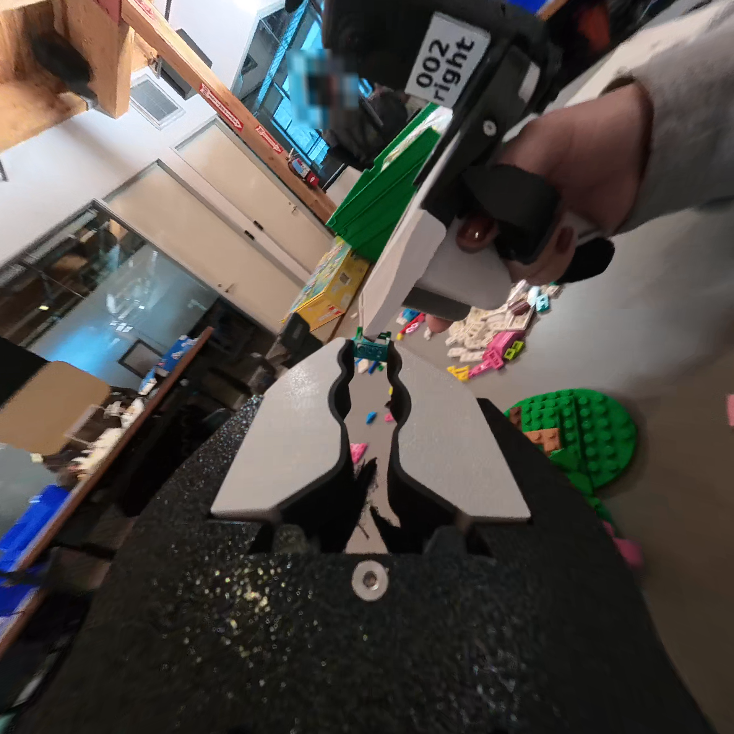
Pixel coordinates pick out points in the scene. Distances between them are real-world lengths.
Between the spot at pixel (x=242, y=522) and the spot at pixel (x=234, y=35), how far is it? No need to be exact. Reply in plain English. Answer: About 5.6 meters, straight-line.
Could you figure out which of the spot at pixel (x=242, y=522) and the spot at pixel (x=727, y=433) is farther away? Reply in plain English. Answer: The spot at pixel (x=727, y=433) lies farther out.
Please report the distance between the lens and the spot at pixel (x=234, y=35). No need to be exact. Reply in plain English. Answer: 3.7 meters from the camera.
